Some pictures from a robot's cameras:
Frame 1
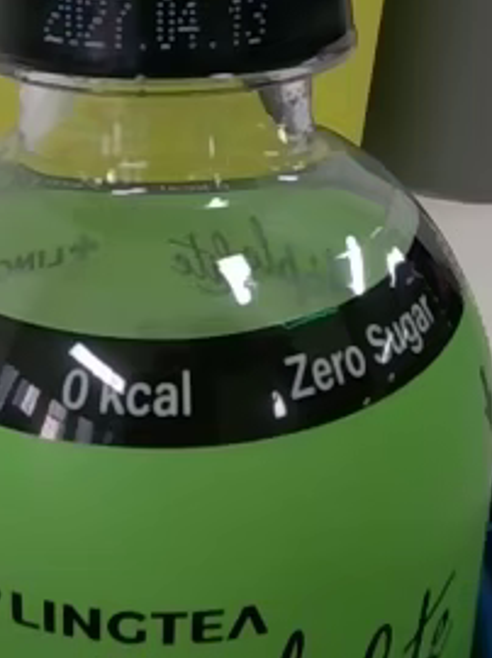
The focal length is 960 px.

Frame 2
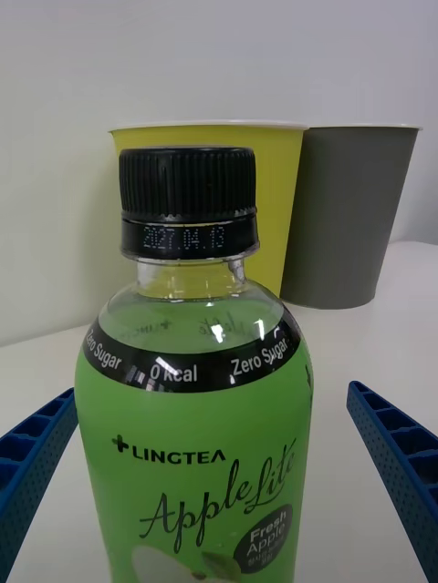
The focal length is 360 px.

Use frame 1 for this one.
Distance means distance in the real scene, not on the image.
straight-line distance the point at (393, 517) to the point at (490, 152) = 42.9 cm
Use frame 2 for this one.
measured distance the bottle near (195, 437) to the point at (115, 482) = 2.6 cm
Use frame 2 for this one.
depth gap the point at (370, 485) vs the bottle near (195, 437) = 16.5 cm
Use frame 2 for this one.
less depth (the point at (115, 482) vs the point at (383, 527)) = The point at (115, 482)
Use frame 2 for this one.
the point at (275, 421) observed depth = 7.5 cm
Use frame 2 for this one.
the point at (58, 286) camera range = 44.4 cm
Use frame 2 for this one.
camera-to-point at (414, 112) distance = 70.9 cm
